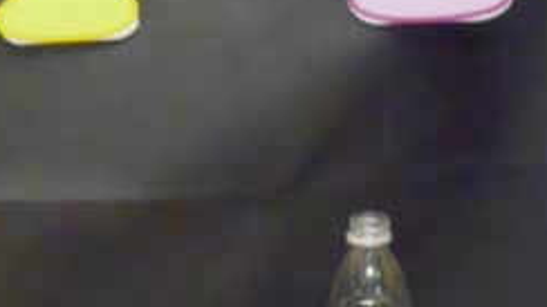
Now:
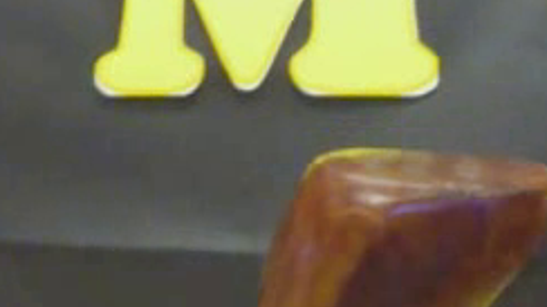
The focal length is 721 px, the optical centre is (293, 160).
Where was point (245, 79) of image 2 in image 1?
out of view
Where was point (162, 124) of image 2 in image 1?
out of view
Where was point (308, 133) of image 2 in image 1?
[18, 82]
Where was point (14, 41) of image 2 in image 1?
out of view
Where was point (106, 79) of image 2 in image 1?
out of view
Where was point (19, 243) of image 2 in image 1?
out of view
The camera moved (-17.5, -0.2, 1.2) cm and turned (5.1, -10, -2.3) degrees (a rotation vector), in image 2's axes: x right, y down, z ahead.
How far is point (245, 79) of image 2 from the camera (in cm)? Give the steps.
In image 1: out of view, so can't triangulate
Depth by eye ≈ 72.3 cm
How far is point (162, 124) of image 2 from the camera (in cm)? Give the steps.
In image 1: out of view, so can't triangulate
Depth by eye ≈ 72.6 cm
